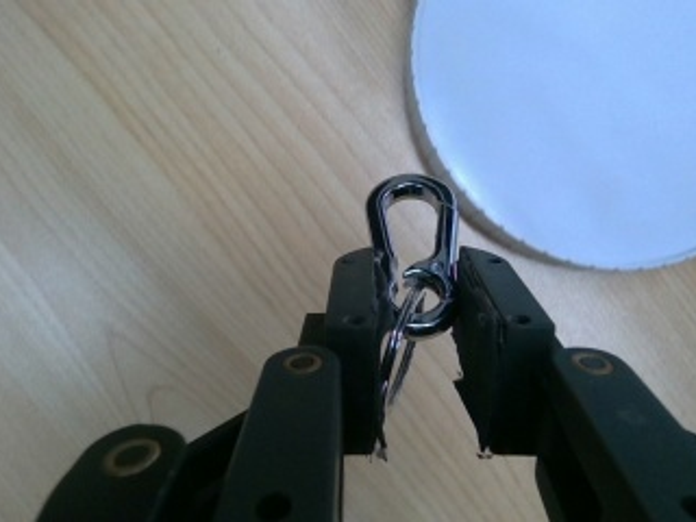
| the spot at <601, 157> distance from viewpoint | 184 millimetres |
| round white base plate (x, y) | <614, 120> |
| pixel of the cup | cup not visible |
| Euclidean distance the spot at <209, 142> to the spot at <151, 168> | 26 millimetres |
